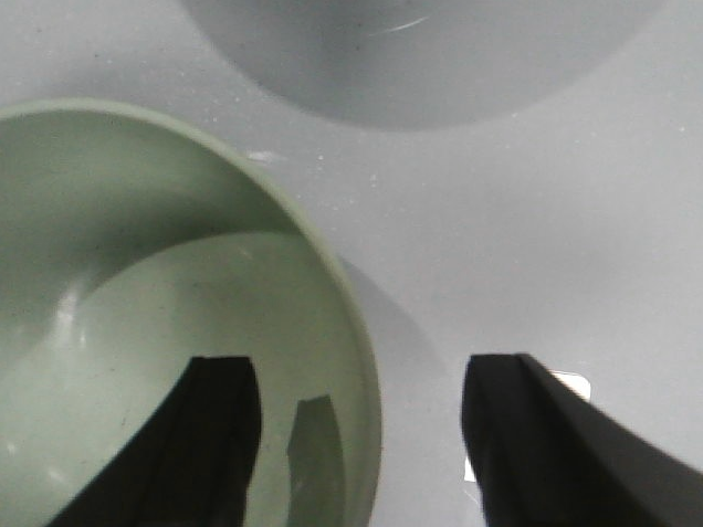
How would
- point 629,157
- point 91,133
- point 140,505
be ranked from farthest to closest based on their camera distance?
point 629,157 > point 91,133 > point 140,505

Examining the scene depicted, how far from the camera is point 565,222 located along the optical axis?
0.161m

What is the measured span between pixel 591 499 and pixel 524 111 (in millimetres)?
116

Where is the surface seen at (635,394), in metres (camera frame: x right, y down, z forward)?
(0.083, 0.038, 0.162)

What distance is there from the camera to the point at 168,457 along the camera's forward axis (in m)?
0.084

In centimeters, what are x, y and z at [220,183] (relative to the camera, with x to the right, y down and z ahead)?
(-3.9, -2.4, 16.2)

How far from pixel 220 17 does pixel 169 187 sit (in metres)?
0.056

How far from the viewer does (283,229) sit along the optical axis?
16.8cm

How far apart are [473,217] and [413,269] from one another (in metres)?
0.024

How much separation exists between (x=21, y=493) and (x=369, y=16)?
18.7 cm

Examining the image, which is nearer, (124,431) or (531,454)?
(531,454)

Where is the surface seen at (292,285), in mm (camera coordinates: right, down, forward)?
(-18, 7, 168)

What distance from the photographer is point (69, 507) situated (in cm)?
7.4

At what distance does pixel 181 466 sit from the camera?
3.22 inches

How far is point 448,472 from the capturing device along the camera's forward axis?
0.171m

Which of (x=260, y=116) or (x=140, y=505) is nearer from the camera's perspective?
(x=140, y=505)

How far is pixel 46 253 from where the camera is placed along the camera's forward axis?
16.4 cm

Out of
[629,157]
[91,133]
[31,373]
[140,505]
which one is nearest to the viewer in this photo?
[140,505]

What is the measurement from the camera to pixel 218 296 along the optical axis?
17.3cm

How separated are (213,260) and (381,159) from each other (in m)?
0.061

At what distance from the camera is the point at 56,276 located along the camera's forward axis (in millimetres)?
170

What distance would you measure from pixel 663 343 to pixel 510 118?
79 mm
